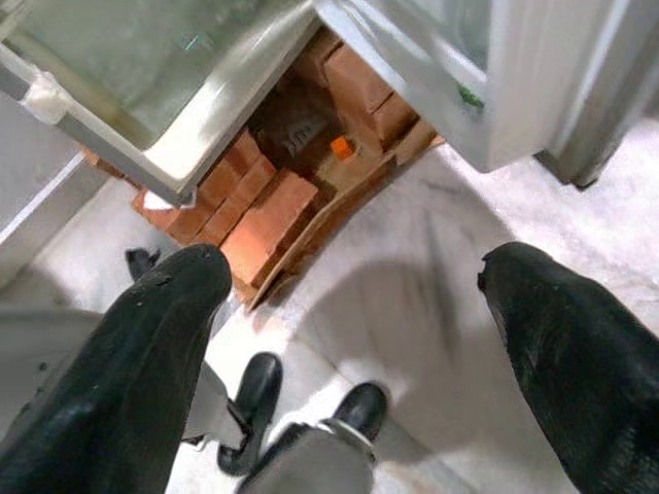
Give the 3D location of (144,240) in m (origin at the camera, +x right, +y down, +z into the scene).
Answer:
(-0.386, -0.003, 0.866)

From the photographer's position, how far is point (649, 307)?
1.928ft

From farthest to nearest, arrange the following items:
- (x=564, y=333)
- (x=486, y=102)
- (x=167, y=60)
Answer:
(x=167, y=60) → (x=486, y=102) → (x=564, y=333)

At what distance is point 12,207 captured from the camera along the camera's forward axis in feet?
2.821

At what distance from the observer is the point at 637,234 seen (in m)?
0.622

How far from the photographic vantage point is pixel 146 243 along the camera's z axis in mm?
860

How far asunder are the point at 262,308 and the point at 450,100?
49.7cm

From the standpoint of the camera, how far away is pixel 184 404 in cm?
7.4

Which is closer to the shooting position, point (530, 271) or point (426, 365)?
point (530, 271)

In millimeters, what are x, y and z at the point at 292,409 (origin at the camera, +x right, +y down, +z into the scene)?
(-59, 273, 674)

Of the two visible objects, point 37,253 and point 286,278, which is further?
point 37,253

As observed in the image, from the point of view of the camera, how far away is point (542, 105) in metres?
0.333

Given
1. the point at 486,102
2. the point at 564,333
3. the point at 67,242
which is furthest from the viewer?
the point at 67,242

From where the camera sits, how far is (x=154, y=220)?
629mm

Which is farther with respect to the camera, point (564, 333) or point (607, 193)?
point (607, 193)

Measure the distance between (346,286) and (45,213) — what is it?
2.269 ft

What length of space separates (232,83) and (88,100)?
19.1 cm

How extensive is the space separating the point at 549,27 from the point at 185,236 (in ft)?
1.806

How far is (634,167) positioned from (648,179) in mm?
27

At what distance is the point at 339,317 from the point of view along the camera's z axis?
70.1 centimetres

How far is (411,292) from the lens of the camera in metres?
0.678

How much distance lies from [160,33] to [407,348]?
577 millimetres

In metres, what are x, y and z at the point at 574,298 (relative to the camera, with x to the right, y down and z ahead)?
(0.041, 0.010, 0.069)
